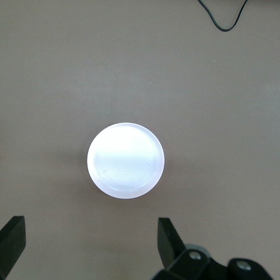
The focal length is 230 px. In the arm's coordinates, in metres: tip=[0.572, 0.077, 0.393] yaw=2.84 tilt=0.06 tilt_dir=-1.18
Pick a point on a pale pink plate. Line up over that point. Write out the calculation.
Pale pink plate: pixel (126, 161)
Spot straight below the gripper: (109, 154)
Error right in the image ≈ 0.042 m
Error up in the image ≈ -0.016 m
Image right, in the arm's axes = (cos(yaw), sin(yaw)) = (cos(2.84), sin(2.84)) = (-0.955, 0.297)
Image up, in the arm's axes = (-sin(yaw), cos(yaw)) = (-0.297, -0.955)
Move = error right × image right + error up × image up = 0.042 × (-0.955, 0.297) + (-0.016) × (-0.297, -0.955) = (-0.035, 0.028) m
Goal = tip + move = (0.572, 0.077) + (-0.035, 0.028) = (0.537, 0.105) m
Length of the move = √((-0.035)² + 0.028²) = 0.045 m
Lined up before moving (within 0.02 m)? 0.045 ≥ 0.02, so no
